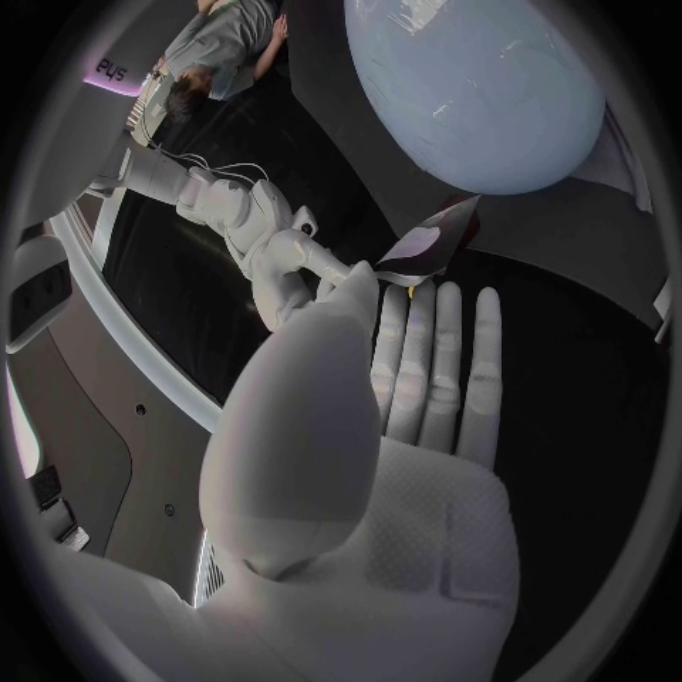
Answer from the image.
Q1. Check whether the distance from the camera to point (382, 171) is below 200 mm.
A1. no

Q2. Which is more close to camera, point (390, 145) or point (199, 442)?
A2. Between point (199, 442) and point (390, 145), the nearer to the camera turns out to be point (390, 145).

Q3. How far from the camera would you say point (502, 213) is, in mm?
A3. Point (502, 213) appears at a camera distance of 220 mm.

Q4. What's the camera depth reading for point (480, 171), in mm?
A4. Measured from the camera, point (480, 171) is 76 mm away.

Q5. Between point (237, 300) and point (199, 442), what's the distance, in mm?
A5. Going straight from point (237, 300) to point (199, 442) covers 899 mm.

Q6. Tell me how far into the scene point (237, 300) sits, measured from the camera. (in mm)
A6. Point (237, 300) lies at roughly 1153 mm from the camera.

